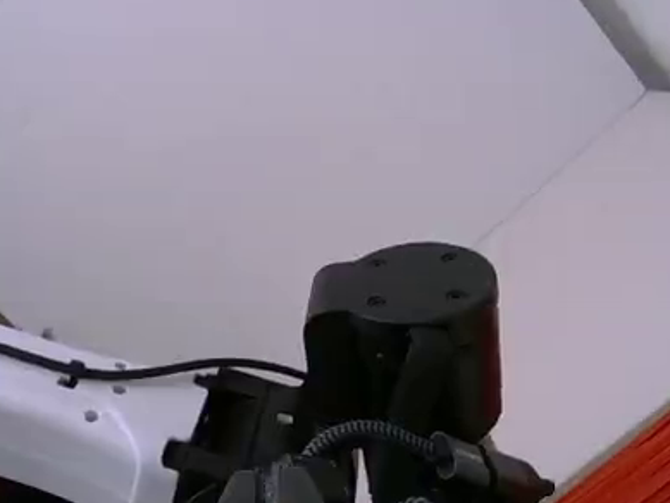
Could you tell me how far apart the spot at <52, 11> and the spot at <83, 429> really are?
A) 43 cm
B) 61 cm
Answer: B
Can you tell me which is farther away, the spot at <510, 245> or the spot at <83, 429>?
A) the spot at <510, 245>
B) the spot at <83, 429>
Answer: A
How far away from the viewer does the spot at <491, 341> sit?
A) 6 cm
B) 12 cm
C) 24 cm
D) 48 cm
Answer: C
In the actual world, the spot at <510, 245> is how far from the spot at <343, 162>?
A) 47 cm
B) 22 cm
Answer: B
How much is the distance from the spot at <228, 467> to the spot at <491, 341>?
A) 8 cm
B) 11 cm
Answer: B
Along the viewing direction, how far away is the spot at <343, 162>?
A) 83 cm
B) 135 cm
Answer: A
